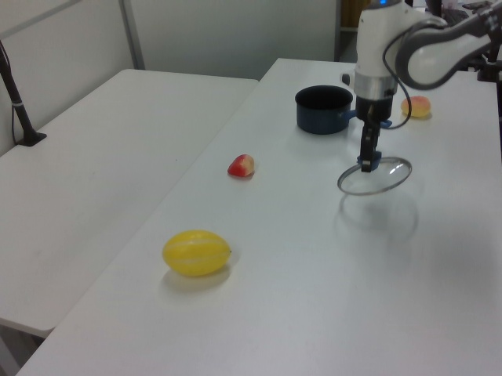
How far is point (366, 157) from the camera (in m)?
1.02
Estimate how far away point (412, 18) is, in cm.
88.8
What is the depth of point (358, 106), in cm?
100.5
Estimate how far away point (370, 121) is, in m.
1.00
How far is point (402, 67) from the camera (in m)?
0.84
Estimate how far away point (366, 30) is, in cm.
90.2
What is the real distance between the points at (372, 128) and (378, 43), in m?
0.18
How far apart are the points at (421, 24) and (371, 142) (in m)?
0.25
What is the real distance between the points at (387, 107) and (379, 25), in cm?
17.5
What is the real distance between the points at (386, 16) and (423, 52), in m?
0.12
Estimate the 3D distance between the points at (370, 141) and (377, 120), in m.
0.05
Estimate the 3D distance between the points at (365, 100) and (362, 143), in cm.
8.9
